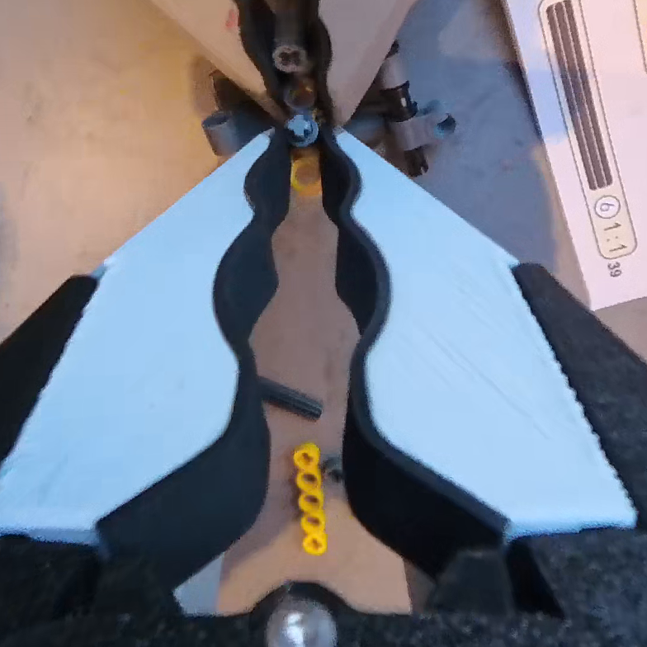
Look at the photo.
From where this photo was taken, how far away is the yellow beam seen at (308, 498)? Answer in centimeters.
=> 22.1 cm
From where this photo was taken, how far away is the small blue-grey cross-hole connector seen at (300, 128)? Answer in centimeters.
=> 13.2 cm
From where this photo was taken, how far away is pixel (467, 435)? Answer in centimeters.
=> 7.6 cm
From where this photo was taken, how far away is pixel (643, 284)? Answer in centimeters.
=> 17.6 cm
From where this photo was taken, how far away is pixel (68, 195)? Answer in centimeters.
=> 18.5 cm
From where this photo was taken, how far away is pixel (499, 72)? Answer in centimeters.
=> 15.5 cm
